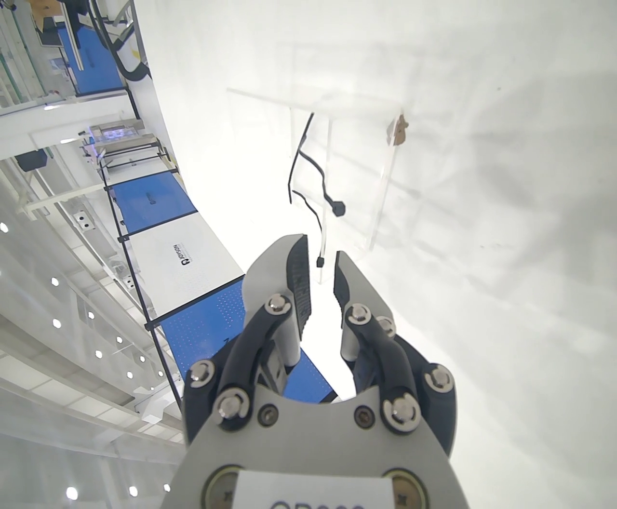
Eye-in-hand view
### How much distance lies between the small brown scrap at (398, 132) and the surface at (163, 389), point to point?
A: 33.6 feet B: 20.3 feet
B

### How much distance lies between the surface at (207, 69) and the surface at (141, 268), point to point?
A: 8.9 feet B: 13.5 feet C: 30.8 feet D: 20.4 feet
A

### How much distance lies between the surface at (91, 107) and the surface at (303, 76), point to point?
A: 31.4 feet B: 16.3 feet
B

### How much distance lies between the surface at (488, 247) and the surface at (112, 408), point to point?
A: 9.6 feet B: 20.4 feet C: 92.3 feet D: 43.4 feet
B

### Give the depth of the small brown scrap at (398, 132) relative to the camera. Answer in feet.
0.3 feet

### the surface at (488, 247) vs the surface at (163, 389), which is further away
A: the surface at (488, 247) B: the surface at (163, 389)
B

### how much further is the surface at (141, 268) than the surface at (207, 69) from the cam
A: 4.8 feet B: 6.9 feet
B

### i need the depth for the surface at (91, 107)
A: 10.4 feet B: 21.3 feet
A

